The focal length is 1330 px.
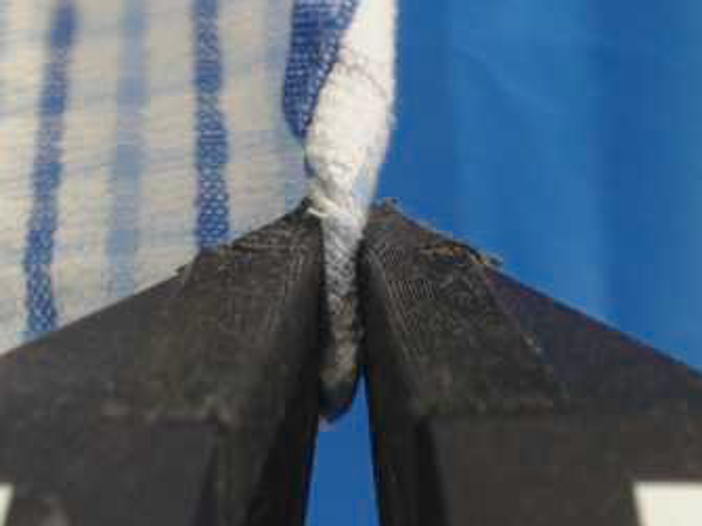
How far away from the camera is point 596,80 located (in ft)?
0.819

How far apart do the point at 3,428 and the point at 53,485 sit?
11 mm

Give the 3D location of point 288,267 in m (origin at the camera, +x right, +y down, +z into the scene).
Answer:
(-0.006, 0.000, 0.121)

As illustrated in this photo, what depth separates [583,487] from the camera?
0.078 m

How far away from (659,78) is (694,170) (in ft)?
0.063

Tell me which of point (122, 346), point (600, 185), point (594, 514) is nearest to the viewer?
point (594, 514)

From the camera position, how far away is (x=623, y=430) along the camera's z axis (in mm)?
84

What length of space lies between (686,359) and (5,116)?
0.413 ft

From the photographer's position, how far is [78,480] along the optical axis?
0.079 metres

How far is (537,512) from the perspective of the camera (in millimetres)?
76

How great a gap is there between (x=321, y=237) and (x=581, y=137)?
0.397ft

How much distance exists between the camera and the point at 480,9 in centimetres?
25.2

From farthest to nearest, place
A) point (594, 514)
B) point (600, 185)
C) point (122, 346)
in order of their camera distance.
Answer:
point (600, 185) > point (122, 346) > point (594, 514)

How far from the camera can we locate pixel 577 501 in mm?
77

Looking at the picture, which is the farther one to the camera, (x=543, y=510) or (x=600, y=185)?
(x=600, y=185)

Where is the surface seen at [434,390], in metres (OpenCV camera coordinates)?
(0.006, 0.009, 0.095)

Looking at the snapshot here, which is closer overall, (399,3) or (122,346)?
(122,346)

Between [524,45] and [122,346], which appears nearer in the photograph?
[122,346]

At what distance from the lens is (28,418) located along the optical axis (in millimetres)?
89

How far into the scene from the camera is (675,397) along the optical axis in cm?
9.3

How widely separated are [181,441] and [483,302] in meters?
0.041

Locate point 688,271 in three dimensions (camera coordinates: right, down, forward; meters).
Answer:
(0.060, 0.001, 0.239)
